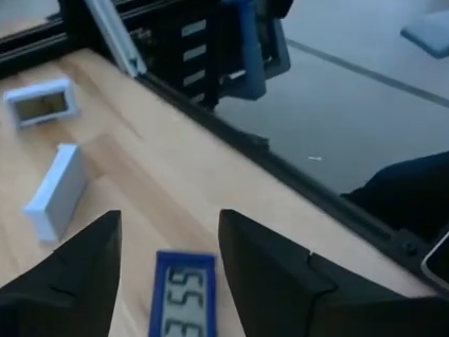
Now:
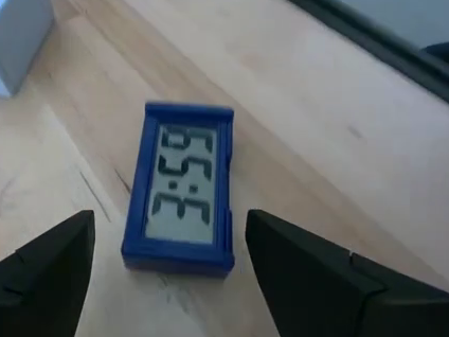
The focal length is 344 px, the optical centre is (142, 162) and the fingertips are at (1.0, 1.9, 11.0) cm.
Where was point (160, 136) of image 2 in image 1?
[167, 275]
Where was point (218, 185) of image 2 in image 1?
[208, 312]
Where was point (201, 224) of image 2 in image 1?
out of view
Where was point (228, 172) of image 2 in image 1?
[214, 301]
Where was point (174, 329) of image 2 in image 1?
out of view
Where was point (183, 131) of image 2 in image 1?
[183, 271]
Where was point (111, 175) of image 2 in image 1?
[136, 306]
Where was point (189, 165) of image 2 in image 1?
[187, 297]
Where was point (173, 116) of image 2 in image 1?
[175, 260]
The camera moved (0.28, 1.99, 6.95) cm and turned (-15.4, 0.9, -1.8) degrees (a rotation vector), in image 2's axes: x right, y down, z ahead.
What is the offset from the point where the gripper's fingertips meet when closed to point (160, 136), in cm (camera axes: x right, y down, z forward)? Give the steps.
Match in image 1: (167, 275)
Lens distortion: small
Corrected for the turn = (167, 275) rotated by (15.4, -0.9, 1.8) degrees = (158, 179)
Disparity in y = 179 - 136 = 43 px
Pixels from centre = 179 - 162 = 17 px
Depth = (focal length * move down - pixels from centre * move ahead) / disparity = (344 * 1.99 - 17 * 6.95) / 43 = (684.56 - 118.15) / 43 = 566.41 / 43 = 13.2 cm
Right of the camera = (x - centre x) * depth / focal length = (160 - 142) * 13.2 / 344 = 0.7 cm
Down from the camera = (y - centre y) * depth / focal length = (136 - 162) * 13.2 / 344 = -1.0 cm
Offset = (right, down, depth) - fingertips = (0.7, -1.0, 13.2) - (1.0, 1.9, 11.0) = (-0.3, -2.9, 2.2) cm
Between the fingers? no
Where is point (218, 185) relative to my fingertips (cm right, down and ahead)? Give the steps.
Match in image 1: (208, 312)
Lens distortion: small
Corrected for the turn = (208, 312) rotated by (15.4, -0.9, 1.8) degrees = (195, 213)
Disparity in y = 213 - 185 = 28 px
Pixels from centre = 213 - 162 = 51 px
Depth = (focal length * move down - pixels from centre * move ahead) / disparity = (344 * 1.99 - 51 * 6.95) / 28 = (684.56 - 354.45) / 28 = 330.11 / 28 = 11.8 cm
Right of the camera = (x - centre x) * depth / focal length = (218 - 142) * 11.8 / 344 = 2.6 cm
Down from the camera = (y - centre y) * depth / focal length = (185 - 162) * 11.8 / 344 = 0.8 cm
Offset = (right, down, depth) - fingertips = (2.6, 0.8, 11.8) - (1.0, 1.9, 11.0) = (1.6, -1.1, 0.8) cm
Between the fingers? maybe
